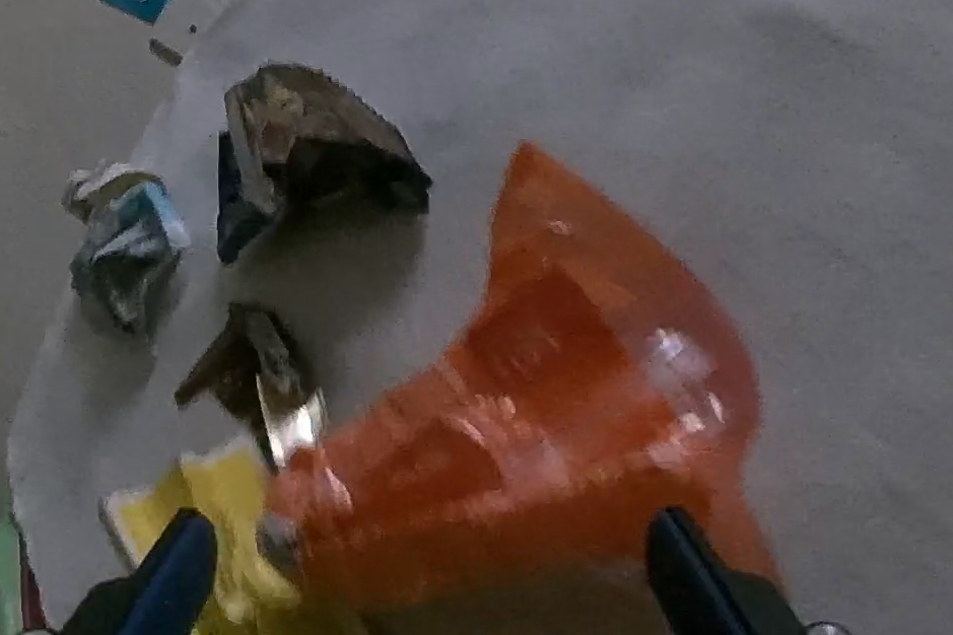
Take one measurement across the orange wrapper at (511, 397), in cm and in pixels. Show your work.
Physical size: about 8.4 cm
Edge pixels: (498, 199), (524, 576)
Size in pixels = sqrt((524 - 498)^2 + (576 - 199)^2) = 378 px
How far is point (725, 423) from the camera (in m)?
0.118
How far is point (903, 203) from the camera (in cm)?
12.2
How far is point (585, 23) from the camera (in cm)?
19.2
